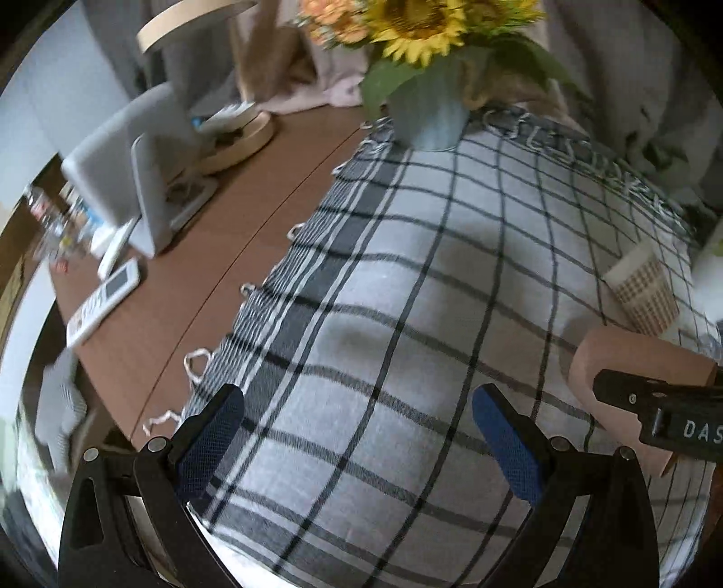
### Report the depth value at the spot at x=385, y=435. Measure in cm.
17.0cm

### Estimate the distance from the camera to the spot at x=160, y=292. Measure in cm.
25.5cm

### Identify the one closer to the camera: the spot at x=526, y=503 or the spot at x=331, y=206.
the spot at x=526, y=503

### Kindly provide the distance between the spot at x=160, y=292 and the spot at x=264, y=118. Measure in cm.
33.4cm

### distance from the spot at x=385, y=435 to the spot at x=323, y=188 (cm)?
26.4cm

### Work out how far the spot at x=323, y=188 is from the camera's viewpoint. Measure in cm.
30.0cm

